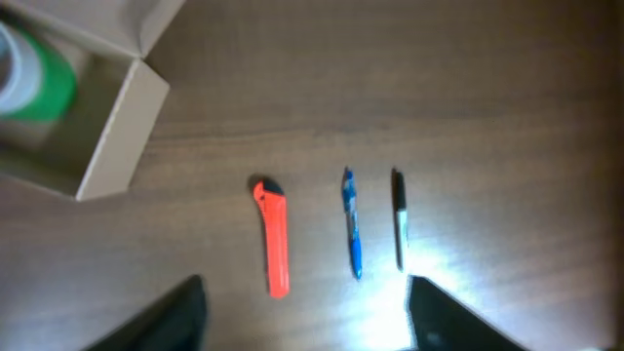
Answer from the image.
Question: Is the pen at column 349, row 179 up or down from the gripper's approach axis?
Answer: down

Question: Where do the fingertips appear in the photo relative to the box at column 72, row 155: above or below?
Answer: below

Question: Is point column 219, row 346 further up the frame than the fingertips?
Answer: no

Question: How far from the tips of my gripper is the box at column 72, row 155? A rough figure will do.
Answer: 38 cm

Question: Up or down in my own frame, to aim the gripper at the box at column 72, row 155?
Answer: down

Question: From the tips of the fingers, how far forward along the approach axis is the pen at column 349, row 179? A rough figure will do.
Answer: 30 cm

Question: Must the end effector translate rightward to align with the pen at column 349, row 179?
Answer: yes

